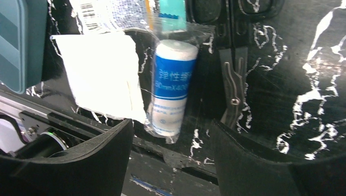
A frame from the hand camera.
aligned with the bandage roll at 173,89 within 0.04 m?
yes
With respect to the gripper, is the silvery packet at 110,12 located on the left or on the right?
left
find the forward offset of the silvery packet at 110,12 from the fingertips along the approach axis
about 0.065 m
